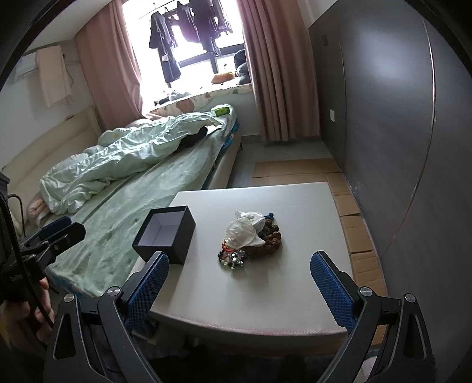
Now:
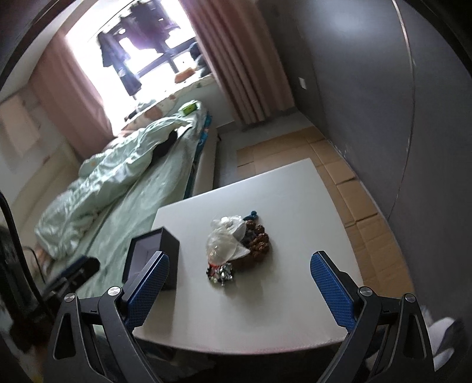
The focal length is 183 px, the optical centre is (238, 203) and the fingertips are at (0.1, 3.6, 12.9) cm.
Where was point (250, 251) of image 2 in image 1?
[265, 243]
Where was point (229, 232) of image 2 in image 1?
[250, 223]
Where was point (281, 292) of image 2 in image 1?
[285, 283]
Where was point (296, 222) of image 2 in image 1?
[306, 230]
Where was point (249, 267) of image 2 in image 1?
[260, 257]
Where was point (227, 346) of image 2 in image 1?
[225, 323]
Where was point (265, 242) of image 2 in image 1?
[278, 239]
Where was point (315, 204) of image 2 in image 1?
[325, 220]
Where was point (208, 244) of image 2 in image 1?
[229, 229]
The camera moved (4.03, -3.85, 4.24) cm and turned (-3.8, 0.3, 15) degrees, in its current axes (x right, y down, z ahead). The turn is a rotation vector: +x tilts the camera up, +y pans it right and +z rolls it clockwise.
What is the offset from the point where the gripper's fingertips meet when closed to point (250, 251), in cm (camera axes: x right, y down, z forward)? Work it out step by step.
Match in image 1: (265, 243)
Lens distortion: small
Corrected for the turn = (265, 243) rotated by (3.8, -0.3, -15) degrees = (271, 222)
Disparity in y = 222 - 251 = -29 px
Pixels from centre = 222 - 203 = 19 px
Depth = (focal length * move down - pixels from centre * move ahead) / disparity = (183 * (-3.85) - 19 * 4.24) / (-29) = (-704.55 - 80.56) / (-29) = -785.11 / (-29) = 27.1 cm
Right of the camera ≈ 1.9 cm
Down from the camera ≈ 7.4 cm
Offset = (right, down, depth) - fingertips = (1.9, 7.4, 27.1) - (0.1, 3.6, 12.9) = (1.8, 3.8, 14.2) cm
Between the fingers? no
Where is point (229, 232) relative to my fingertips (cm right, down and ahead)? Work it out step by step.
Match in image 1: (250, 223)
Lens distortion: small
Corrected for the turn = (250, 223) rotated by (3.8, -0.3, -15) degrees = (252, 207)
Disparity in y = 207 - 232 = -25 px
Pixels from centre = 207 - 203 = 4 px
Depth = (focal length * move down - pixels from centre * move ahead) / disparity = (183 * (-3.85) - 4 * 4.24) / (-25) = (-704.55 - 16.96) / (-25) = -721.51 / (-25) = 28.9 cm
Right of the camera = (x - centre x) * depth / focal length = (229 - 238) * 28.9 / 183 = -1.4 cm
Down from the camera = (y - centre y) * depth / focal length = (232 - 203) * 28.9 / 183 = 4.6 cm
Offset = (right, down, depth) - fingertips = (-1.4, 4.6, 28.9) - (0.1, 3.6, 12.9) = (-1.5, 1.0, 16.0) cm
Between the fingers? no
